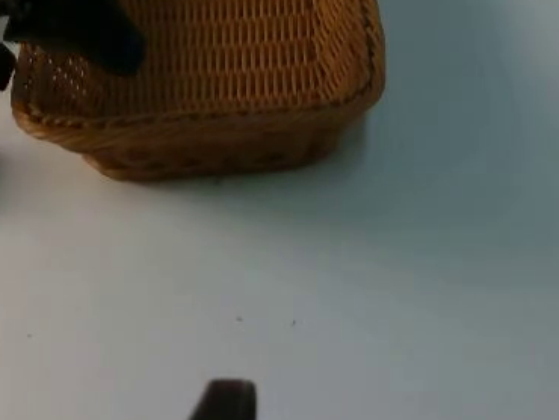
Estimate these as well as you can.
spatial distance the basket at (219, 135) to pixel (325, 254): 0.084 metres.
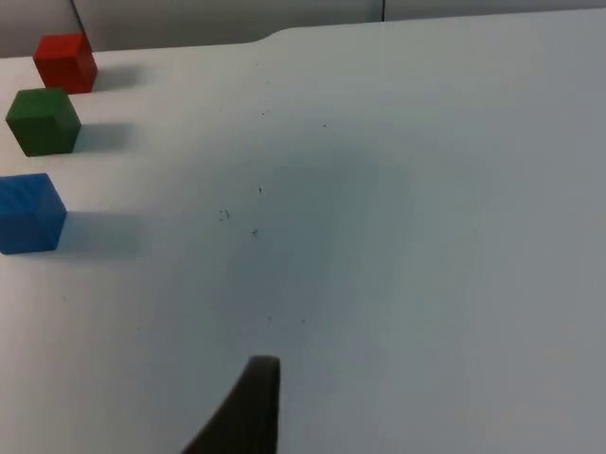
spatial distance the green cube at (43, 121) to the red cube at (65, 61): 0.111 metres.
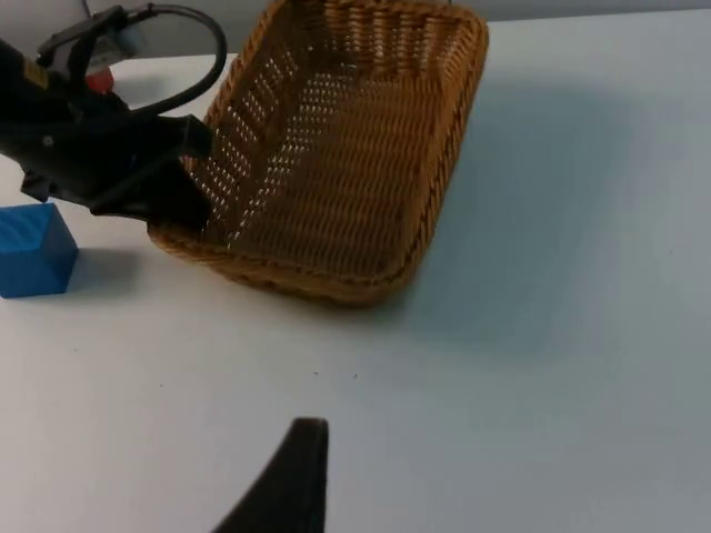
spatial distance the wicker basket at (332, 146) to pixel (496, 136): 0.148 metres.
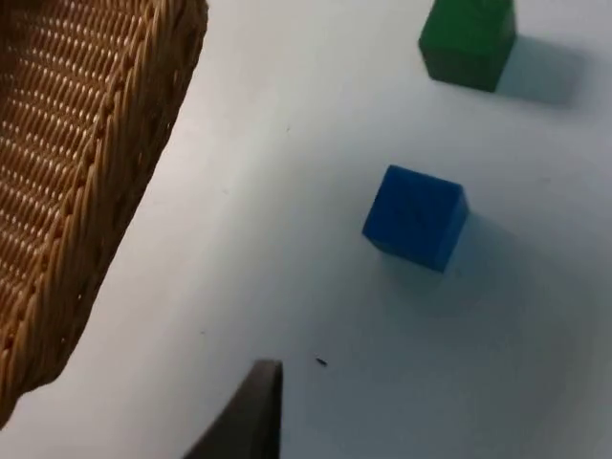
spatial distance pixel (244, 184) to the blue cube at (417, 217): 0.165 metres.
